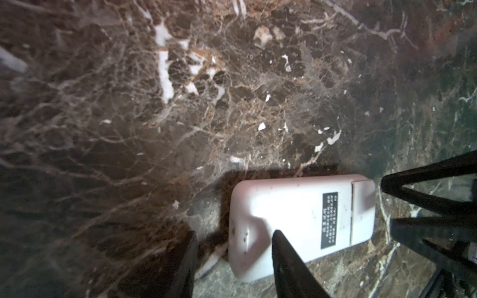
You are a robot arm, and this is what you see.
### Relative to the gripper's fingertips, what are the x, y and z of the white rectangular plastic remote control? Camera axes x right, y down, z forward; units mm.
64, -7, 24

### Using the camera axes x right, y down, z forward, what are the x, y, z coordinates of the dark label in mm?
71, 37, 122

